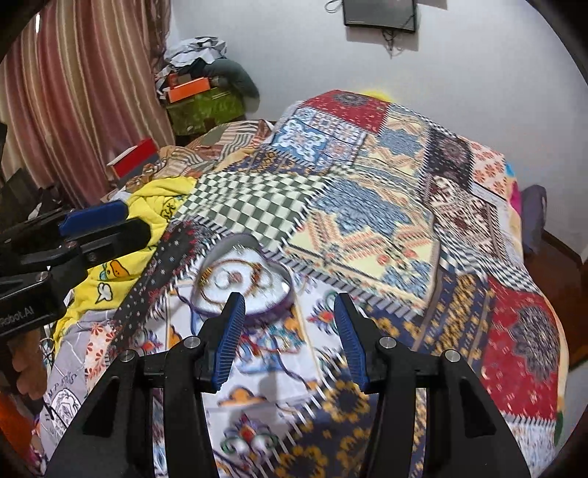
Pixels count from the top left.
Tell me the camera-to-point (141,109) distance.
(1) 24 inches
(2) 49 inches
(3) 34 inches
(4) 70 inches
2
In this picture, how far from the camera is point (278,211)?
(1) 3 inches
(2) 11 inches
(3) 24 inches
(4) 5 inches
2
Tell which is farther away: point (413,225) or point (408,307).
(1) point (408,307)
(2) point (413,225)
2
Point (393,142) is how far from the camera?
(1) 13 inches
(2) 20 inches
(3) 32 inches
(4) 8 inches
2
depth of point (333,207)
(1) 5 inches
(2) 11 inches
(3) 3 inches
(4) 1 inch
2
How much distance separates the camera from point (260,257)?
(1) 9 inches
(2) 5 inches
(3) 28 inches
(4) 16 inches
1
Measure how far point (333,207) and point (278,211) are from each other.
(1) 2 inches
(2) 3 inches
2
